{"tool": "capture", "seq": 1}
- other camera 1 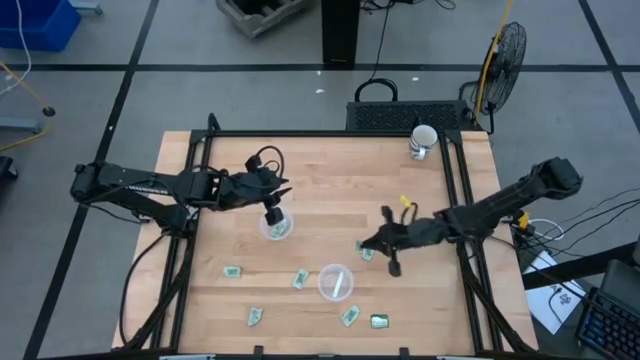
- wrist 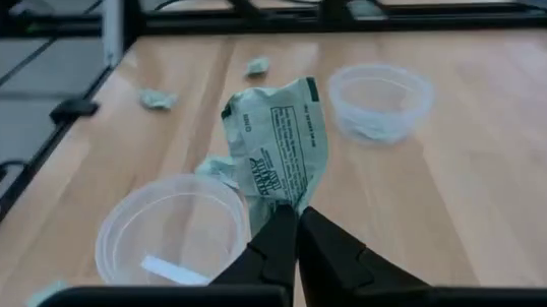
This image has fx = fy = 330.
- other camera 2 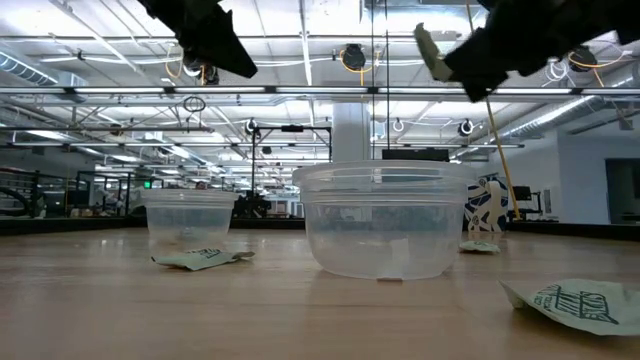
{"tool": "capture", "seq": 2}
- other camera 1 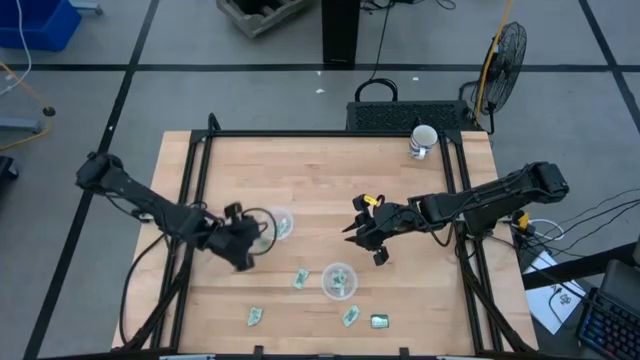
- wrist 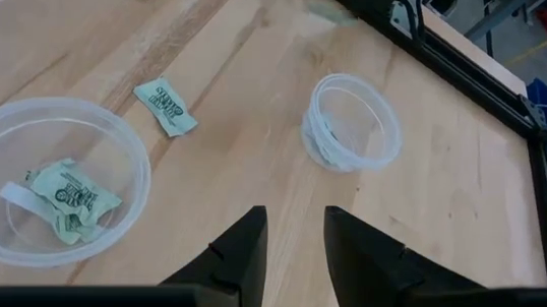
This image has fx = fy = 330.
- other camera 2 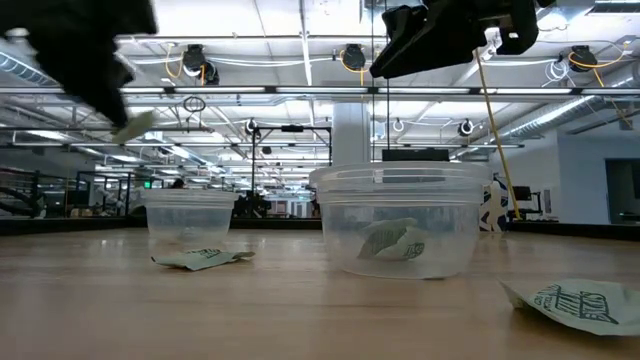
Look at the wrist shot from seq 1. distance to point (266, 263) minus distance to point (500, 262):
-20 cm.
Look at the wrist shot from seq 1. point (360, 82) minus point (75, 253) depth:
12 cm.
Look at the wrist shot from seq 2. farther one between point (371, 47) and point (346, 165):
Point (371, 47).
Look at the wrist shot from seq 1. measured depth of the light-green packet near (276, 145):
11 cm.
